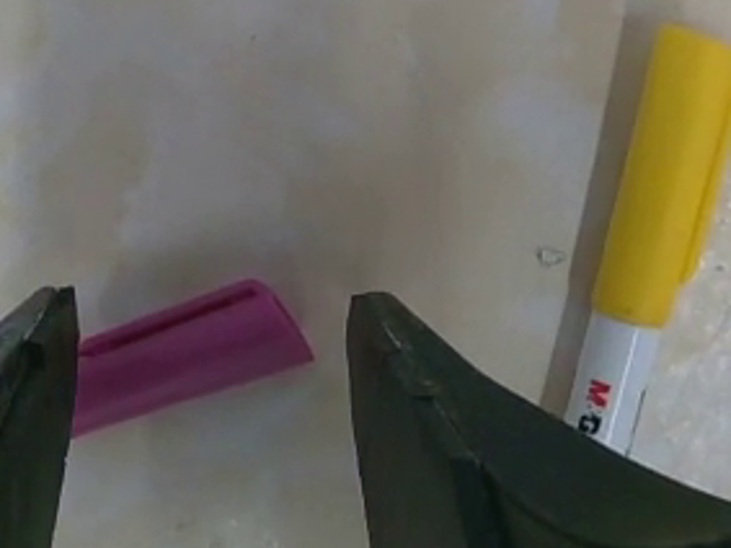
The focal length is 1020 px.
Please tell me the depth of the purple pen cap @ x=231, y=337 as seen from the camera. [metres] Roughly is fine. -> 0.15 m
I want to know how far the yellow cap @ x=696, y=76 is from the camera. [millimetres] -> 140 mm
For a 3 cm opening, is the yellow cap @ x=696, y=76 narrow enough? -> yes
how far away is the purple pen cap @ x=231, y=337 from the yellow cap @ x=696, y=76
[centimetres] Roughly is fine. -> 8 cm
